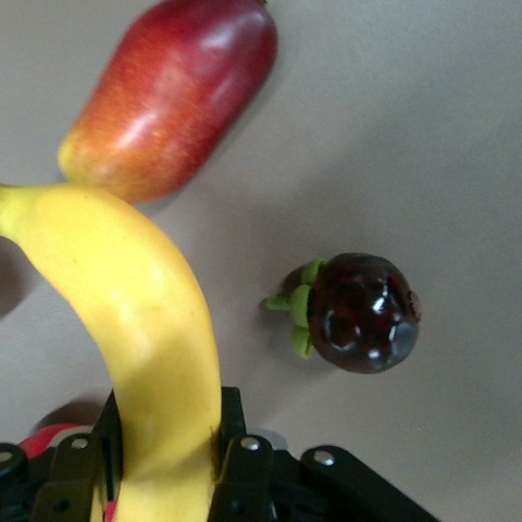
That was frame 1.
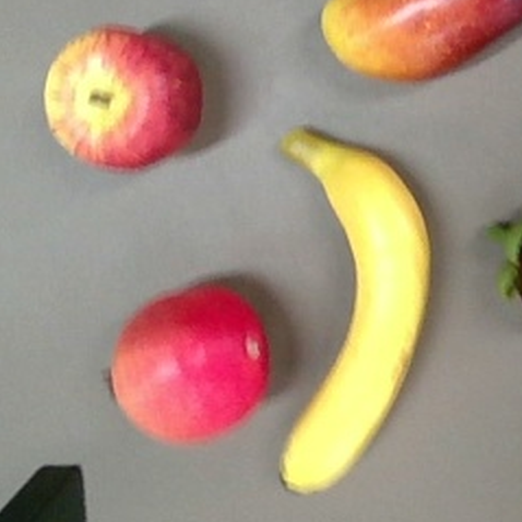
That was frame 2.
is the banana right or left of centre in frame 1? Left.
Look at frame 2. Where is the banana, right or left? Right.
